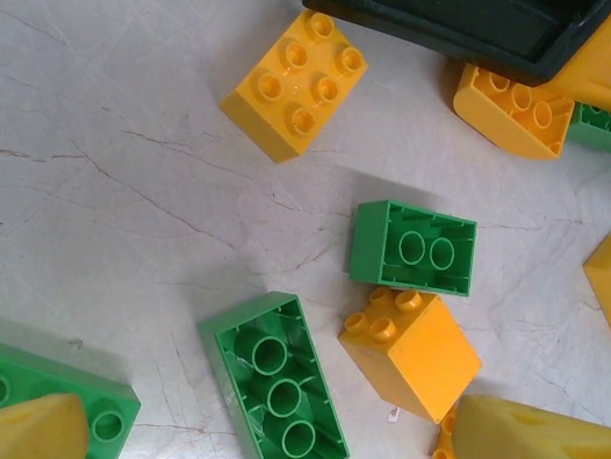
does the gripper's pointing line pass within 2 centimeters of the green lego @ (274, 397)
Answer yes or no.
No.
How far is the green lego @ (274, 397) in front of your fingers, counting only the direction they point?
5 centimeters from the fingertips.
